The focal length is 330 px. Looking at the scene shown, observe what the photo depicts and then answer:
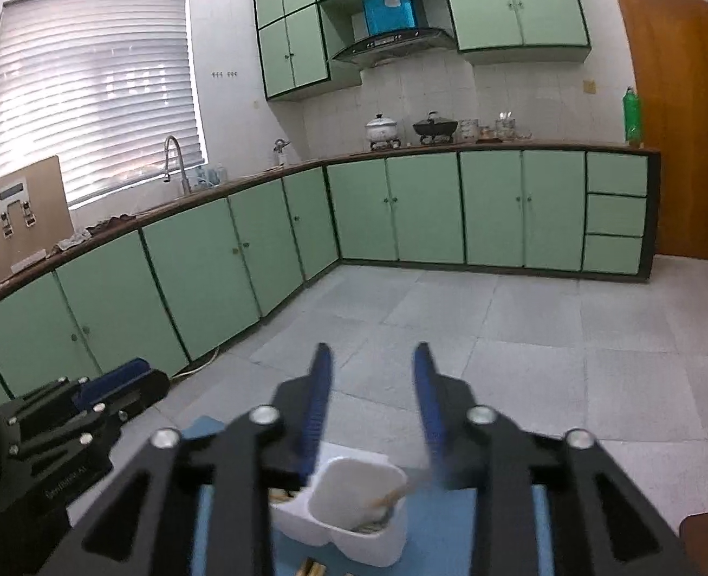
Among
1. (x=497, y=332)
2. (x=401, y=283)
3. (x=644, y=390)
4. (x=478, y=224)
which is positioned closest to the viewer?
(x=644, y=390)

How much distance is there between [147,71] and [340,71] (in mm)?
1378

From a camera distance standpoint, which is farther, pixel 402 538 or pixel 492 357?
pixel 492 357

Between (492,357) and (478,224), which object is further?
(478,224)

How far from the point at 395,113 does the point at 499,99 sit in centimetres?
80.8

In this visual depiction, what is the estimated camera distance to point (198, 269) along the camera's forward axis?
1469 millimetres

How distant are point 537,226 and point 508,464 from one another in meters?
1.923

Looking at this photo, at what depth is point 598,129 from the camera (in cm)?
157.4

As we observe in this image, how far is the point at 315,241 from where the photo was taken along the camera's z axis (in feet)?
7.269

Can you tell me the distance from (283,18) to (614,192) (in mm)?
2556

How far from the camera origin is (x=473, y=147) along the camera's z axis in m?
1.652

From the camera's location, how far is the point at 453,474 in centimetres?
7.3

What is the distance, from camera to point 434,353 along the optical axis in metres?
1.377

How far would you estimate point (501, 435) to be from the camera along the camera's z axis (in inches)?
2.86

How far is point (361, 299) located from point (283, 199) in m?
0.751

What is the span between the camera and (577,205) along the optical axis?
4.836 feet

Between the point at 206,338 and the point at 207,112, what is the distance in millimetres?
1529

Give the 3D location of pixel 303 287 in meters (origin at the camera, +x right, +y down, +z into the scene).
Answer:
(-0.344, -0.004, 2.236)

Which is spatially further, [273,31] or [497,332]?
[273,31]

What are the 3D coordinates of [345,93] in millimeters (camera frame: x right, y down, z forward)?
(-90, -1594, 2413)

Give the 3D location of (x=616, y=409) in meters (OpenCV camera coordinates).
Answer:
(0.897, 0.437, 0.831)

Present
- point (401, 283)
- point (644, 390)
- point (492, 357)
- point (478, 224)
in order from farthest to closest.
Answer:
point (401, 283), point (478, 224), point (492, 357), point (644, 390)

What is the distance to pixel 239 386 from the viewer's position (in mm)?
1379
